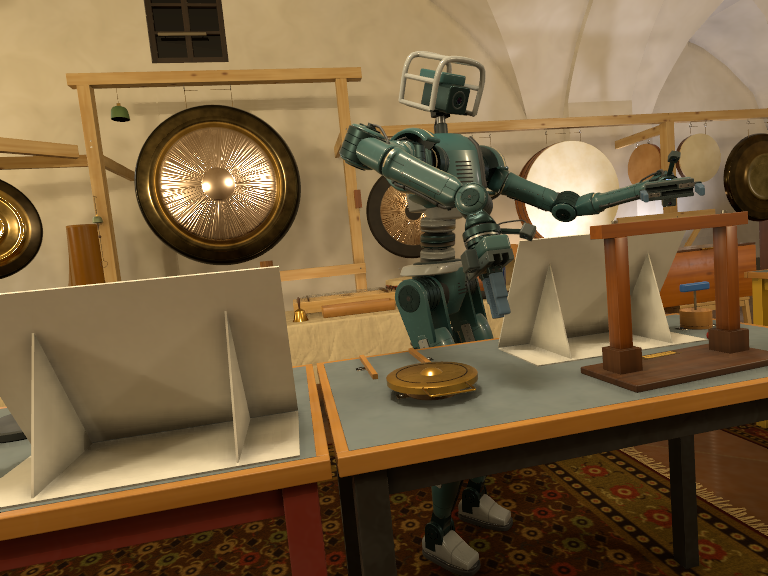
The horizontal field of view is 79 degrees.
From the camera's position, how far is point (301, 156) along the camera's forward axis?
530.3 centimetres

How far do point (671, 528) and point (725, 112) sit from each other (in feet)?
17.764

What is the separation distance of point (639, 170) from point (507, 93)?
6.043 ft

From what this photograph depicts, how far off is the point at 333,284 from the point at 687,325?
4510mm

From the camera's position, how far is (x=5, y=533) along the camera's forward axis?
553 mm

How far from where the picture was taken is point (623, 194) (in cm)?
142.5

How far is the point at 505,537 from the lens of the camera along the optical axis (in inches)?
63.04

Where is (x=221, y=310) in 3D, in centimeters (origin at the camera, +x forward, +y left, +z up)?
(67.7, 23.8, -3.3)

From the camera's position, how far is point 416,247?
463.3cm

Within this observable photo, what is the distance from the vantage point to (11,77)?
470.2cm

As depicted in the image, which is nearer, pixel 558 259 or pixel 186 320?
pixel 186 320

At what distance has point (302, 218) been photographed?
5349 mm

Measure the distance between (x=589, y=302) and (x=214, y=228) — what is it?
3.763 m

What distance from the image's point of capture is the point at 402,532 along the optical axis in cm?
168.5

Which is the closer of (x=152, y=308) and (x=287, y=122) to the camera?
(x=152, y=308)

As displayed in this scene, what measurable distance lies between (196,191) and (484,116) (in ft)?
11.559

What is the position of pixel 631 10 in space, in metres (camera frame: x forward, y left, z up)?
(5.276, -2.821, 3.163)

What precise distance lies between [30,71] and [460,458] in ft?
19.760

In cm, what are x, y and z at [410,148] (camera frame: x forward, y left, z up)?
(120.7, -6.9, 36.4)

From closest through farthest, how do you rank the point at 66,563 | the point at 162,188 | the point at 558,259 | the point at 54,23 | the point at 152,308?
the point at 152,308
the point at 558,259
the point at 66,563
the point at 162,188
the point at 54,23

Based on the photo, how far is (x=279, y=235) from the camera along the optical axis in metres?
4.372

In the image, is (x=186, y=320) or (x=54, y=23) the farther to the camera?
(x=54, y=23)

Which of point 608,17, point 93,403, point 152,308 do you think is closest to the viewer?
point 152,308
